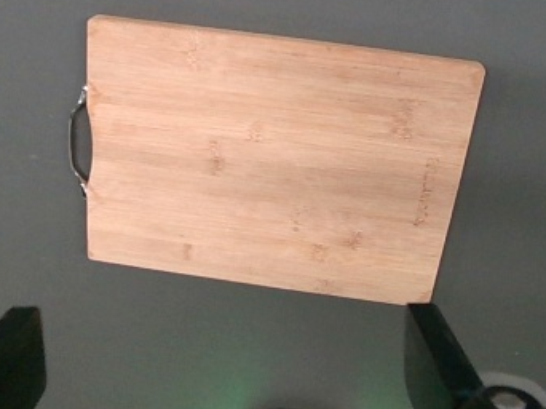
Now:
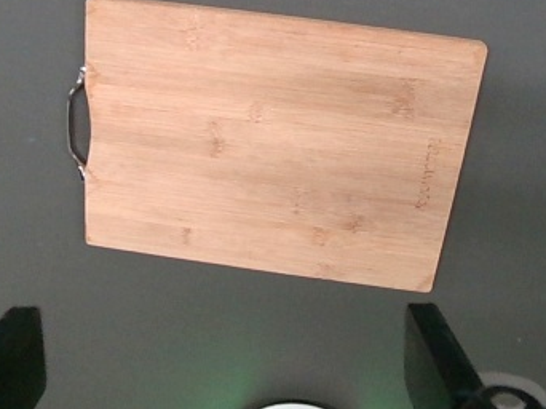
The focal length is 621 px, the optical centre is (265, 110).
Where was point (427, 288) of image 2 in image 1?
[425, 300]
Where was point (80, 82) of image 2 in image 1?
[82, 101]
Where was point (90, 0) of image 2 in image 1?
[91, 21]
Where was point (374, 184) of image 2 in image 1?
[372, 202]
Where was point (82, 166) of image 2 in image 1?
[84, 183]
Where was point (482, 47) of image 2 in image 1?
[480, 69]
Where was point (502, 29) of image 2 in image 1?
[499, 50]
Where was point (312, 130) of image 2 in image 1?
[311, 149]
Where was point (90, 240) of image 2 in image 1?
[91, 255]
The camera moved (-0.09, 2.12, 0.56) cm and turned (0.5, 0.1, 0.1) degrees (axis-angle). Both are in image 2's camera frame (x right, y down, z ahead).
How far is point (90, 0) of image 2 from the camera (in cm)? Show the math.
Match in image 1: (91, 21)
Lens distortion: small
Without the rotation = (91, 21) rotated by (-0.5, -0.1, -0.1) degrees = (90, 27)
Disparity in y = 27 − 0 = 27 px
Pixels from centre = 27 − 110 = -83 px
Depth = (focal length × move down − pixels from centre × move ahead) ÷ disparity = (621 × 2.12 − (-83) × 0.56) ÷ 27 = (1316.52 − (-46.48)) ÷ 27 = 1363 ÷ 27 = 50.5 cm
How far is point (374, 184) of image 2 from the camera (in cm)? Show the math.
Match in image 1: (372, 202)
Lens distortion: small
Without the rotation = (372, 202) rotated by (-0.5, -0.1, -0.1) degrees = (371, 207)
Disparity in y = 207 − 184 = 23 px
Pixels from centre = 207 − 110 = 97 px
Depth = (focal length × move down − pixels from centre × move ahead) ÷ disparity = (621 × 2.12 − 97 × 0.56) ÷ 23 = (1316.52 − 54.32) ÷ 23 = 1262.2 ÷ 23 = 54.9 cm
